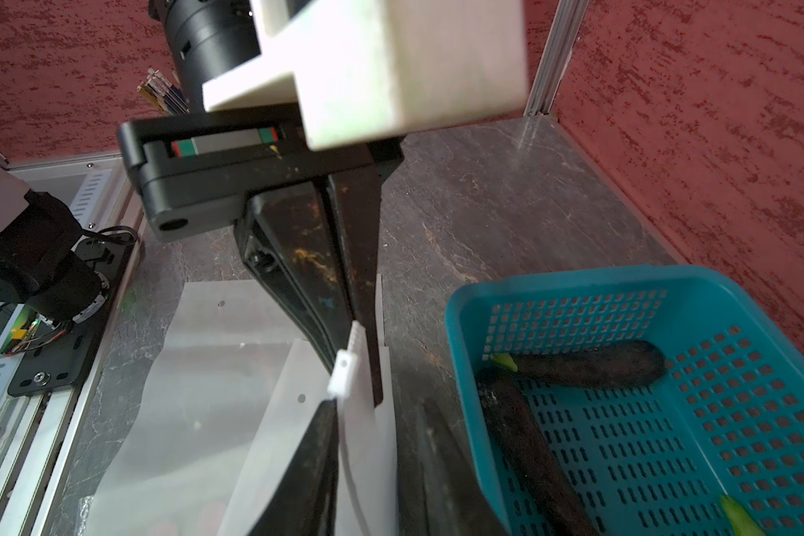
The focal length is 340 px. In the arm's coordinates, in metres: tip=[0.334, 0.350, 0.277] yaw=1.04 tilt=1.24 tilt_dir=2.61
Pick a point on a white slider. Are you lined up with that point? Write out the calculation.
White slider: at (343, 367)
Where the gripper would land if lowered straight down: (377, 528)
Gap right in the picture ≈ -0.011 m
Gap up in the picture ≈ 0.012 m
Picture right, in the arm's axes = (cos(yaw), sin(yaw)) = (cos(1.04), sin(1.04)) = (0.506, 0.862)
Picture up, in the arm's axes = (-sin(yaw), cos(yaw)) = (-0.862, 0.506)
Move = gap right × picture right + gap up × picture up = -0.011 × (0.506, 0.862) + 0.012 × (-0.862, 0.506) = (-0.016, -0.003) m
Target = tip + move = (0.334, 0.350) + (-0.016, -0.003) = (0.318, 0.347) m
Length of the move = √((-0.016)² + (-0.003)²) = 0.016 m
Lined up (within 0.02 m)? 0.016 < 0.02, so yes
